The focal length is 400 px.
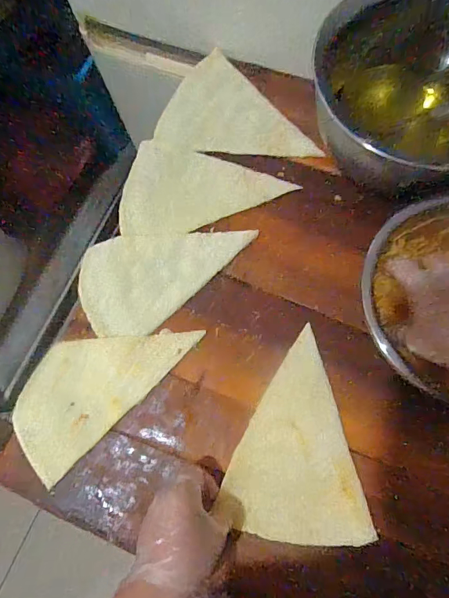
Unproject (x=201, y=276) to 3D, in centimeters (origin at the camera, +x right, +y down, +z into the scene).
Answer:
(-3.1, -3.0, 54.3)

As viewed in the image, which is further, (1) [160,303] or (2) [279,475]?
(1) [160,303]

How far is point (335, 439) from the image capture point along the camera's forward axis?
472 millimetres

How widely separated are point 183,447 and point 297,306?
0.743 feet

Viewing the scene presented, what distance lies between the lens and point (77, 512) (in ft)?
1.53

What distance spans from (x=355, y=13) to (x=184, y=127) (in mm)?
266

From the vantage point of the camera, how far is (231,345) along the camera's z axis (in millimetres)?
516

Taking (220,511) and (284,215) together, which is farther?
(284,215)

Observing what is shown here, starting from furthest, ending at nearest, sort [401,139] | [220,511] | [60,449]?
[401,139]
[60,449]
[220,511]

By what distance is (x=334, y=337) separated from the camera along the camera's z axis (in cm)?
49.7

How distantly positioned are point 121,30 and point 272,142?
39.0cm

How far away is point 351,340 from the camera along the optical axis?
0.49 m

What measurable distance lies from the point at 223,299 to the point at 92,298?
17.1 centimetres

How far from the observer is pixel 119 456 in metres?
0.48

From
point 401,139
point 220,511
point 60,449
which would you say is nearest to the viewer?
point 220,511

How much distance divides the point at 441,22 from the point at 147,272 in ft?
1.55

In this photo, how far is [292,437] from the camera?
1.587ft

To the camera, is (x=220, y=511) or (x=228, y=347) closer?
(x=220, y=511)

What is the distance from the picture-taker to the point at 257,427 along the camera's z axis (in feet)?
1.62

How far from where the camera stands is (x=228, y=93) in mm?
604

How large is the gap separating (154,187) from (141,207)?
0.04 m

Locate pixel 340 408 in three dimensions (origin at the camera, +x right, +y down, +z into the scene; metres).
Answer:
(0.139, 0.131, 0.478)

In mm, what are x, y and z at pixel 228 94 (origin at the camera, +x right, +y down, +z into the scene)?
(6, -309, 603)
